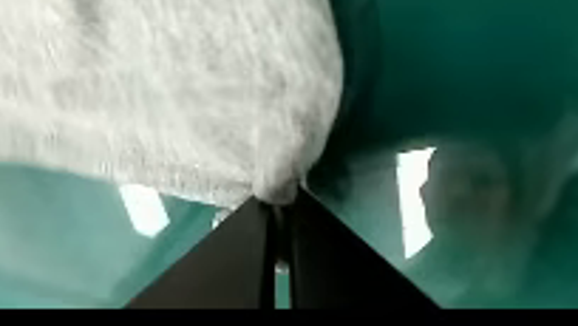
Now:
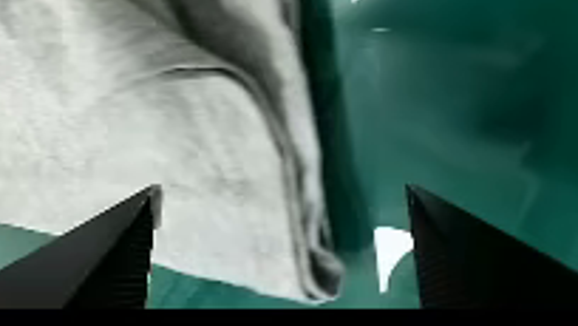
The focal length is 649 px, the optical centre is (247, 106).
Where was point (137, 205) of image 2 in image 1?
on the gripper
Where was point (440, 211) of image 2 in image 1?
on the gripper
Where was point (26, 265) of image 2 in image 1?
on the gripper
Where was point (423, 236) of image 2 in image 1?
on the gripper
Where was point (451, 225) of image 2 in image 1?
on the gripper
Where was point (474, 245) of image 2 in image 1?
on the gripper
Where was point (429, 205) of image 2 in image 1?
on the gripper
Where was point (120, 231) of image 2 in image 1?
on the gripper
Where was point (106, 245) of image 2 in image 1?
on the gripper
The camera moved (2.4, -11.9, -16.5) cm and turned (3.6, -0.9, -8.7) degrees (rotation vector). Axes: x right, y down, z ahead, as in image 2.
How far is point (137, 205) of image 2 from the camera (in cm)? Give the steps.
Match in image 1: it moves with the camera, so can't triangulate
Estimated depth ≈ 15.1 cm
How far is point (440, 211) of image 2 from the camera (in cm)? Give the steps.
Match in image 1: it moves with the camera, so can't triangulate
Estimated depth ≈ 15.5 cm
